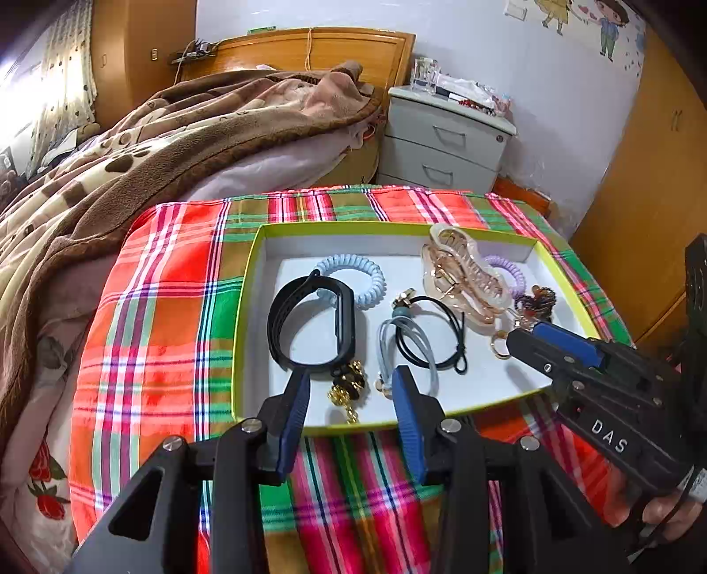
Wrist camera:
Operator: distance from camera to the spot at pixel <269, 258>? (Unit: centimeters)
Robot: 21.4 cm.
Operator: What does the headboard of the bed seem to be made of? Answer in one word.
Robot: Wood
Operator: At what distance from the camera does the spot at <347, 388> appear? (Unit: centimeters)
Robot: 14.6 cm.
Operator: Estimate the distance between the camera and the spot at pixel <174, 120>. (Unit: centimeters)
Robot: 58.4 cm.
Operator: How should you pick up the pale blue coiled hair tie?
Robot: Pinch it gently without stretching it
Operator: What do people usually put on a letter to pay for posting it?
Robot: A postage stamp
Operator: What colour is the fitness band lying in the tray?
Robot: Black
